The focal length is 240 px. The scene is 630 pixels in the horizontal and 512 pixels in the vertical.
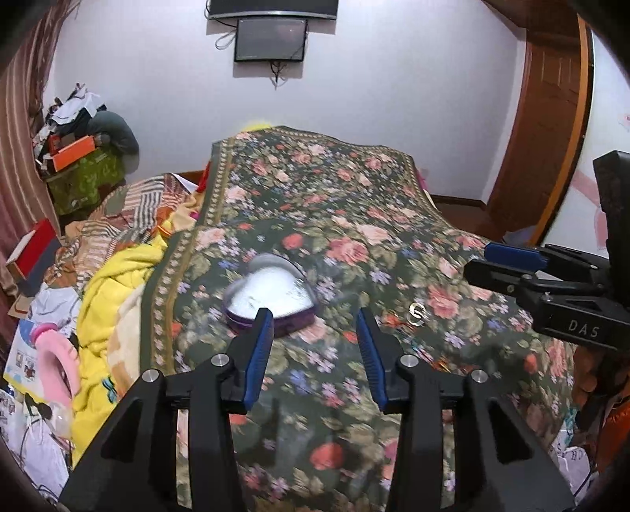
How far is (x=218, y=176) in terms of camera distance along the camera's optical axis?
1.915 ft

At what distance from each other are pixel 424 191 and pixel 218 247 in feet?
2.597

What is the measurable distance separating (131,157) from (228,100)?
781 mm

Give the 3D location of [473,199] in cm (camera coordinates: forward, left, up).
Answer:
(200.7, -156.2, 54.0)

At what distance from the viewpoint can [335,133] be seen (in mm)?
1443

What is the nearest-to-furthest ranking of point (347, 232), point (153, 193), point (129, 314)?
point (129, 314) → point (347, 232) → point (153, 193)

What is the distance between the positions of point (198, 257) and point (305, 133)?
69.4cm

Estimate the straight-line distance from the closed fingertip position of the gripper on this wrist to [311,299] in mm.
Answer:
121

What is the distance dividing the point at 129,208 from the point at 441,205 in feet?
7.337

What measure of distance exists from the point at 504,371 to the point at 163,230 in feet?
1.825

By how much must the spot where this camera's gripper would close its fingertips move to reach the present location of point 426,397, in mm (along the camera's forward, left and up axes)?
(-73, -33, -8)

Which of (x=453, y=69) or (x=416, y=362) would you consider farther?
(x=453, y=69)

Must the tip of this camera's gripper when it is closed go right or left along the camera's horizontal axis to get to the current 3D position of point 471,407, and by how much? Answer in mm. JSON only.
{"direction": "right", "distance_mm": 48}

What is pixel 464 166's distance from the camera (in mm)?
1737

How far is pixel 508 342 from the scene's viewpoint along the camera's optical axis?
8.50 inches

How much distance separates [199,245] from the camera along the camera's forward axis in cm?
32.9

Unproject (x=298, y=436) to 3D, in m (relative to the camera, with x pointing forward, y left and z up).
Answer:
(0.160, 0.015, -0.153)

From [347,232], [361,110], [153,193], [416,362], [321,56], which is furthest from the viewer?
[361,110]

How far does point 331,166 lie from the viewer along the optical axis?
29.01 inches

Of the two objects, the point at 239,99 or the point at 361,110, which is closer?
the point at 239,99

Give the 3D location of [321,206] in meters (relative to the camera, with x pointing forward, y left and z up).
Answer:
(0.484, -0.010, 0.096)

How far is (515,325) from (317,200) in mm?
462

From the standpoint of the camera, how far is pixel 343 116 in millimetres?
1369

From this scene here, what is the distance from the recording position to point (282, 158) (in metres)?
0.702

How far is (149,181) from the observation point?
0.817 meters

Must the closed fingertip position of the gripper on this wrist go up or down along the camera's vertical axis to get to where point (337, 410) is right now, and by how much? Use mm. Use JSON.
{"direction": "down", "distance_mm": 108}

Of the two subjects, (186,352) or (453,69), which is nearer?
(186,352)
